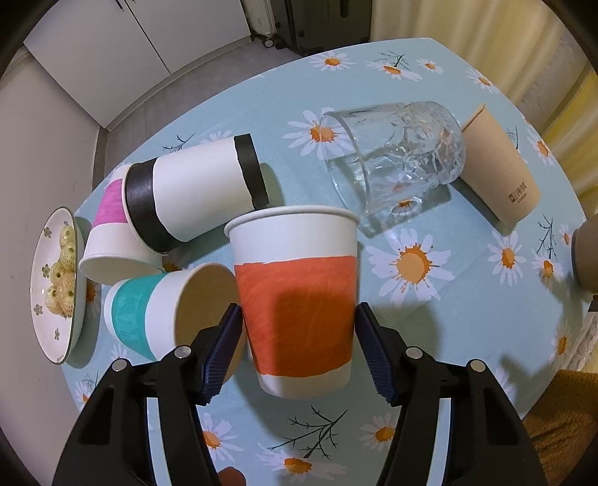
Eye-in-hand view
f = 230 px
the orange-sleeved paper cup at [295, 255] breadth (cm)	5.7
